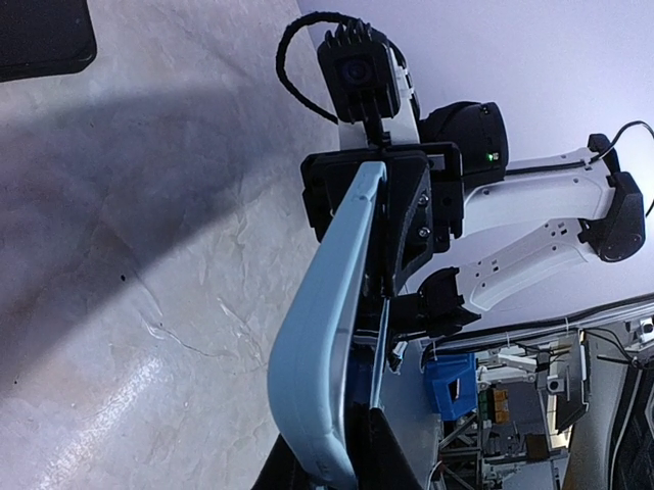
**Tell me if the spot at pixel (243, 182) is beyond 53cm from the camera.**
No.

**Could you estimate how far the single blue phone case at (327, 307) is from the camera? (Unit: cm) Answer in a sentence.**
It's roughly 6.8cm from the lens.

**From the camera's viewpoint, is the spot at pixel (559, 119) closer in than the spot at pixel (273, 143)?**
No.

**Camera distance of the spot at pixel (77, 348)? (Unit: cm) Answer in a sentence.**
The spot at pixel (77, 348) sits about 13.4cm away.

**how far between the single blue phone case at (327, 307) and the spot at pixel (273, 143)
(Unit: cm) Answer in a sentence.**
It comes to 31.4cm.

